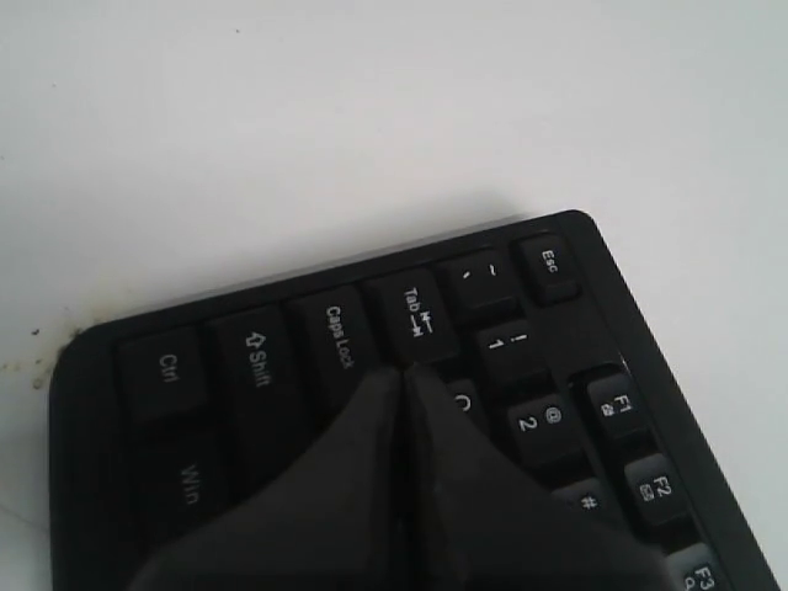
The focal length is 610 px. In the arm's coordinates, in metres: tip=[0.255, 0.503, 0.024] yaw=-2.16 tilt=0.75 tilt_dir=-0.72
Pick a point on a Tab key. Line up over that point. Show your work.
Tab key: pixel (415, 313)
Going straight down, the gripper lands at: (379, 457)
Offset right in the picture ≈ 0.006 m
Offset up in the picture ≈ 0.031 m
Picture right, in the arm's axes = (cos(yaw), sin(yaw)) = (cos(-2.16), sin(-2.16)) = (-0.556, -0.831)
Picture up, in the arm's axes = (-sin(yaw), cos(yaw)) = (0.831, -0.556)
Move = offset right · picture right + offset up · picture up = 0.006 · (-0.556, -0.831) + 0.031 · (0.831, -0.556) = (0.022, -0.022) m
Target = tip + move = (0.255, 0.503) + (0.022, -0.022) = (0.277, 0.481) m
Length of the move = √(0.022² + (-0.022)²) = 0.031 m
Lined up already (within 0.02 m)? 0.031 ≥ 0.02, so no
